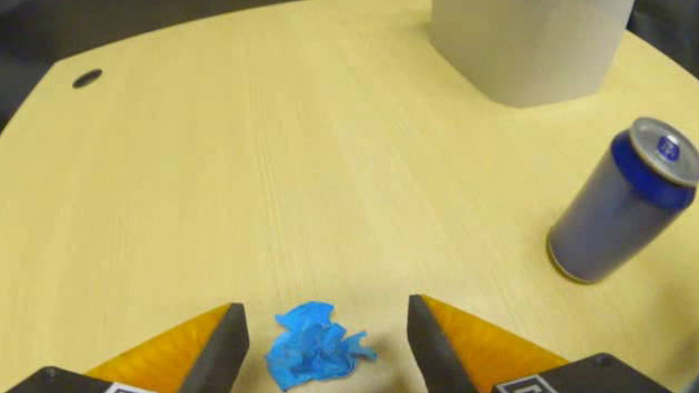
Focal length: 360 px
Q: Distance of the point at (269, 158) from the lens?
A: Seen from the camera, the point at (269, 158) lies at a depth of 0.282 metres.
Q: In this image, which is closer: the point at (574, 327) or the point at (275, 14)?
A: Comparing the point at (574, 327) and the point at (275, 14), the smaller distance from the camera belongs to the point at (574, 327).
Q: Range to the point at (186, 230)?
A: The point at (186, 230) has a depth from the camera of 0.236 metres.
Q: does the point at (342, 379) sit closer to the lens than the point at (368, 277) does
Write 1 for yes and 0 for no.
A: 1
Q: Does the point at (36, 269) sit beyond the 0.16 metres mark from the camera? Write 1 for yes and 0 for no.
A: 1
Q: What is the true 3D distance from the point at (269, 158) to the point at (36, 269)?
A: The distance separating the point at (269, 158) and the point at (36, 269) is roughly 0.235 metres.
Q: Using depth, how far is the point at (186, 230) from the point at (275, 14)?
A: As the crow flies, the point at (186, 230) to the point at (275, 14) is 0.468 metres.
